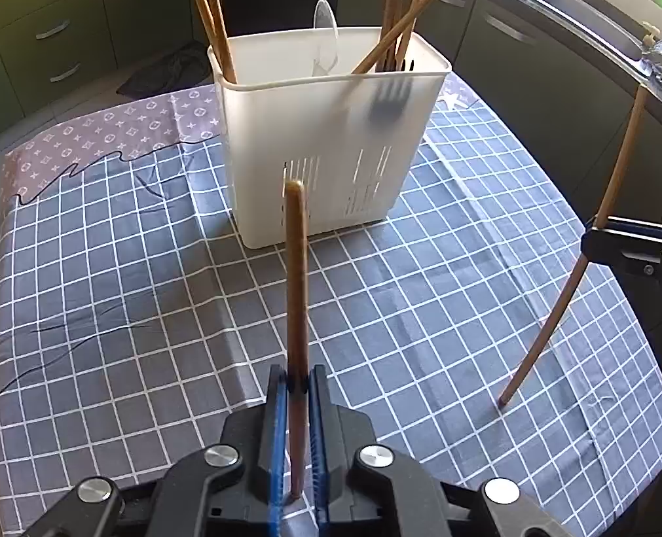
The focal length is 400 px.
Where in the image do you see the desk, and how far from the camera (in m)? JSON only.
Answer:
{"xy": [142, 310], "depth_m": 0.280}

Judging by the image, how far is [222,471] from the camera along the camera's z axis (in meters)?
0.071

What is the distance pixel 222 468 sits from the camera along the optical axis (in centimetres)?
7.2

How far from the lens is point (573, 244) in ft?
1.246

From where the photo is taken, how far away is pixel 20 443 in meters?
0.207

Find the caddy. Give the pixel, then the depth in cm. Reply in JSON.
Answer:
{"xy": [332, 140], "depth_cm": 24.0}

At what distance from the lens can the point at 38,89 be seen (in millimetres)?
1226

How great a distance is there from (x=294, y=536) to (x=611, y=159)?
0.871 meters

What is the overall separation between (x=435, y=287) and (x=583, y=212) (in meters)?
0.719

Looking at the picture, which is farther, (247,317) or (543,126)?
(543,126)

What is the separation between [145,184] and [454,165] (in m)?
0.315

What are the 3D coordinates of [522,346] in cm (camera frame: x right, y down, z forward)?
(16.2, 6.4, 30.7)

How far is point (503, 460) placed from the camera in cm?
25.5

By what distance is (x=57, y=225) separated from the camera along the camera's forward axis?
308 millimetres

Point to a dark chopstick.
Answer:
(297, 310)

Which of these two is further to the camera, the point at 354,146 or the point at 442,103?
the point at 442,103

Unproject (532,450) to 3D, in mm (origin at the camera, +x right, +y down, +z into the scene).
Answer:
(159, 138, 261)

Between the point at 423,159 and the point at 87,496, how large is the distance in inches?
16.00

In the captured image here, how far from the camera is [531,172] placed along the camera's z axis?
16.87 inches

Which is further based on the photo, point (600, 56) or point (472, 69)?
point (472, 69)
